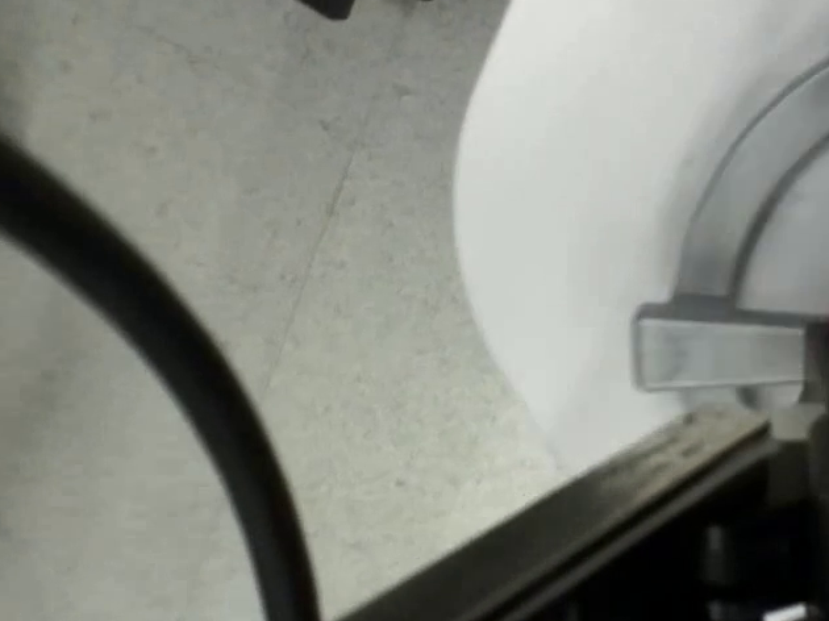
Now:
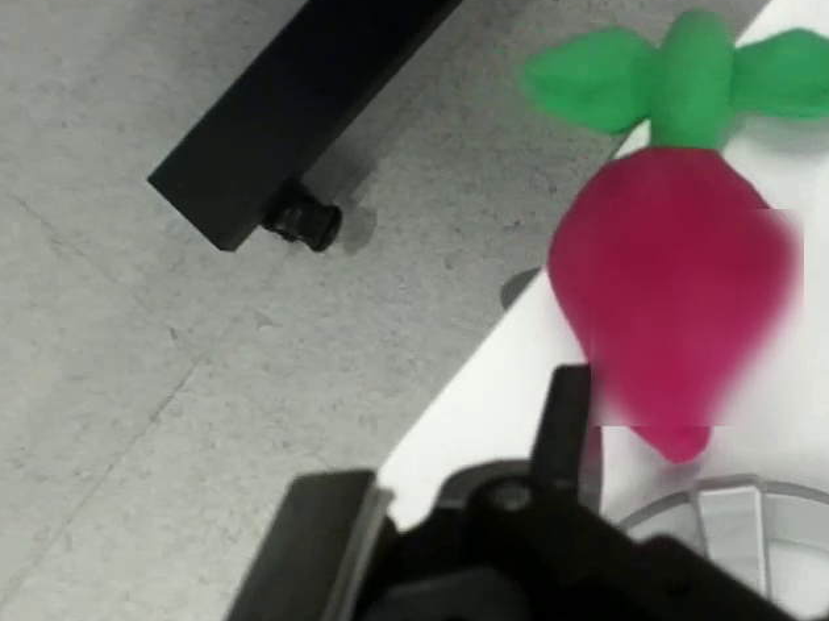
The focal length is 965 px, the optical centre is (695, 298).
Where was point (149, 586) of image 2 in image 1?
[377, 366]
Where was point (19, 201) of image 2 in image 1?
[146, 29]
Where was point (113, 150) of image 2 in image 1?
out of view
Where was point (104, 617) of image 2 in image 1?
[349, 401]
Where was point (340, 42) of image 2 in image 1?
out of view
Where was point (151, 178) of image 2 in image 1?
out of view
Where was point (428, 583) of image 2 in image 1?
on the gripper
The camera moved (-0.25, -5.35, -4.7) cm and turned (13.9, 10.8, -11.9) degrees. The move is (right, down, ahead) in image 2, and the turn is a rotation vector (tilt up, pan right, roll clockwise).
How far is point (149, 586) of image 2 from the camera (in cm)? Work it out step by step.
Match in image 1: (377, 366)
Lens distortion: small
With the camera's turn undone = (377, 366) rotated by (-13.9, -10.8, 11.9) degrees = (106, 528)
Disparity in y = 528 - 586 = -58 px
Pixels from centre = 528 - 298 = 230 px
Depth = (focal length * move down - pixels from centre * move ahead) / disparity = (965 * (-5.35) - 230 * (-4.7)) / (-58) = (-5162.75 - (-1081)) / (-58) = -4081.75 / (-58) = 70.4 cm
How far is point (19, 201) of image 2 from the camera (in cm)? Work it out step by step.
Match in image 1: (146, 29)
Lens distortion: small
With the camera's turn undone = (146, 29) rotated by (-13.9, -10.8, 11.9) degrees = (-34, 117)
Disparity in y = 117 - 201 = -84 px
Pixels from centre = 117 - 298 = -181 px
Depth = (focal length * move down - pixels from centre * move ahead) / disparity = (965 * (-5.35) - (-181) * (-4.7)) / (-84) = (-5162.75 - 850.7) / (-84) = -6013.45 / (-84) = 71.6 cm
